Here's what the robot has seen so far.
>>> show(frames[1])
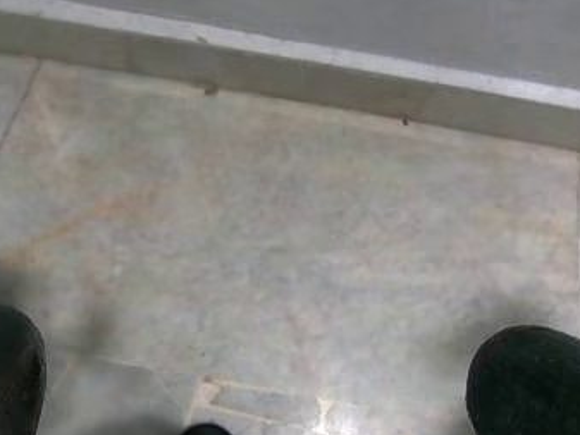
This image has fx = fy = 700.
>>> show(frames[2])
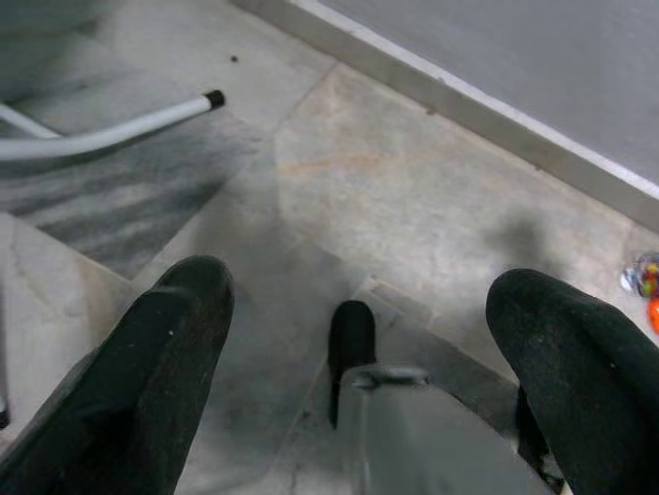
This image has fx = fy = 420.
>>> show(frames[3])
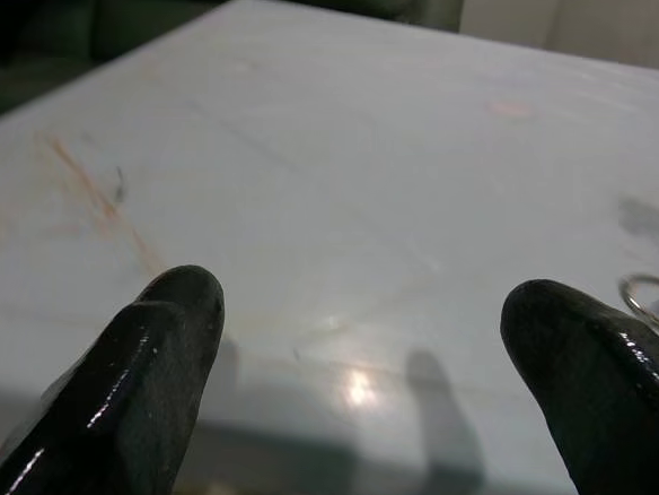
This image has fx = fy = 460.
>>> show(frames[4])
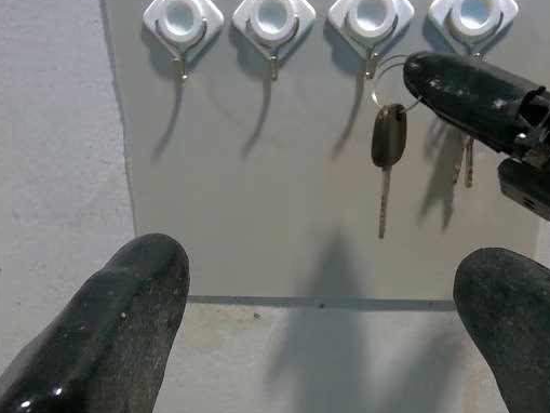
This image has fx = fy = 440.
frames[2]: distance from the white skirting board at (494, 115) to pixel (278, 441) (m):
0.585
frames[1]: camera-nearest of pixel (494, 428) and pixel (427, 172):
pixel (494, 428)
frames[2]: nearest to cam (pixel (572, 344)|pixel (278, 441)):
pixel (572, 344)
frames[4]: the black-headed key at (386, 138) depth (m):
0.236
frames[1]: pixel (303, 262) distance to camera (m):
0.683
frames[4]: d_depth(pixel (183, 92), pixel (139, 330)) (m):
0.231
